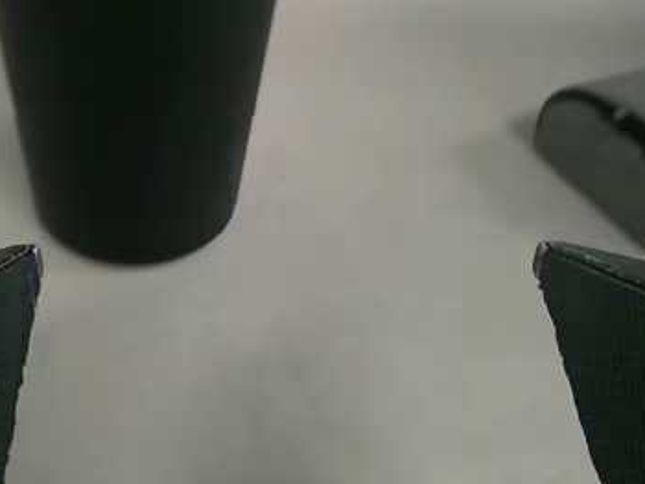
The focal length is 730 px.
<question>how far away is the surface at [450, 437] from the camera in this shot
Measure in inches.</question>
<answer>approximately 6.5 inches</answer>
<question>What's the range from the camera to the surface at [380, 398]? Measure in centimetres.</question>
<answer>approximately 16.9 centimetres</answer>
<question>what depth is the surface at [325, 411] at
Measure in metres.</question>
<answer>approximately 0.164 metres</answer>
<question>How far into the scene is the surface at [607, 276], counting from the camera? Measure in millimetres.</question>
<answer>approximately 92 millimetres</answer>
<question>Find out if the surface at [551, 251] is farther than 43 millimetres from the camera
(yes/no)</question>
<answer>yes</answer>
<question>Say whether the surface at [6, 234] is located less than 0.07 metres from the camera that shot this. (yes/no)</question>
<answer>no</answer>
